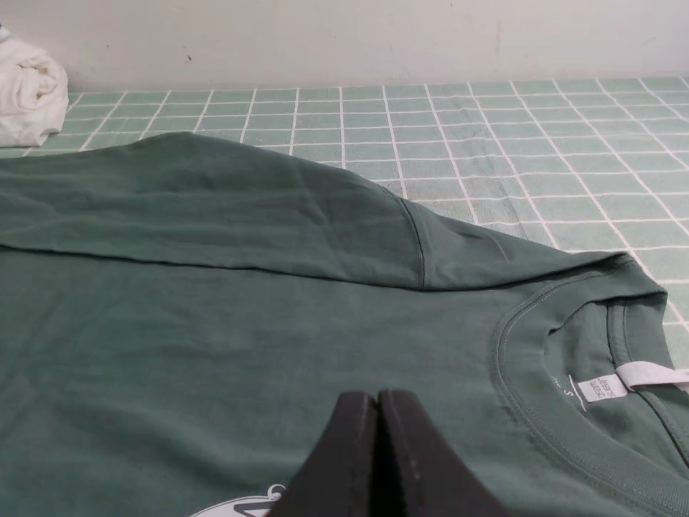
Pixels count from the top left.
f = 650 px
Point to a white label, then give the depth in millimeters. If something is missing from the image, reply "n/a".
(658, 375), 332 millimeters
